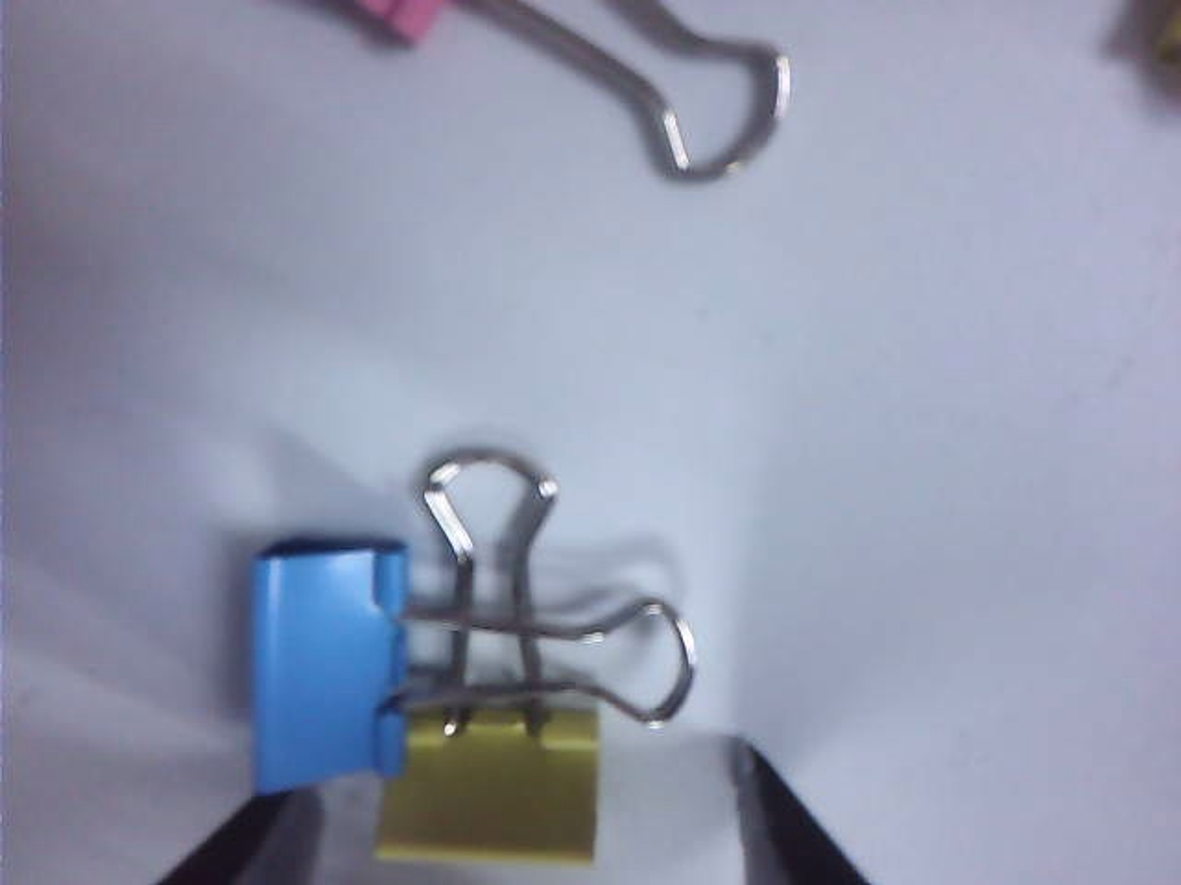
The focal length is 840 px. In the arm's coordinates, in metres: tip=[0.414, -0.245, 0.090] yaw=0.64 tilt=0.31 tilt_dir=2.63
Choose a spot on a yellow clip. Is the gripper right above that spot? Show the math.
Yellow clip: at (488, 791)
Where the gripper would land: (525, 776)
Gap right in the image ≈ -0.004 m
Gap up in the image ≈ -0.002 m
Image right, in the arm's axes = (cos(yaw), sin(yaw)) = (cos(0.64), sin(0.64)) = (0.802, 0.597)
Image up, in the arm's axes = (-sin(yaw), cos(yaw)) = (-0.597, 0.802)
Move = gap right · image right + gap up · image up = -0.004 · (0.802, 0.597) + (-0.002) · (-0.597, 0.802) = (-0.002, -0.004) m
New position = tip + move = (0.414, -0.245) + (-0.002, -0.004) = (0.412, -0.249) m
Distance to move = √((-0.002)² + (-0.004)²) = 0.004 m
Lined up (within 0.02 m)? 0.004 < 0.02, so yes
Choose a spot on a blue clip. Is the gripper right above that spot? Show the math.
Blue clip: at (333, 664)
Where the gripper would land: (525, 776)
Gap right in the image ≈ -0.021 m
Gap up in the image ≈ 0.014 m
Image right, in the arm's axes = (cos(yaw), sin(yaw)) = (cos(0.64), sin(0.64)) = (0.802, 0.597)
Image up, in the arm's axes = (-sin(yaw), cos(yaw)) = (-0.597, 0.802)
Move = gap right · image right + gap up · image up = -0.021 · (0.802, 0.597) + 0.014 · (-0.597, 0.802) = (-0.025, -0.001) m
New position = tip + move = (0.414, -0.245) + (-0.025, -0.001) = (0.389, -0.246) m
Distance to move = √((-0.025)² + (-0.001)²) = 0.025 m
Lined up (within 0.02 m)? 0.025 ≥ 0.02, so no
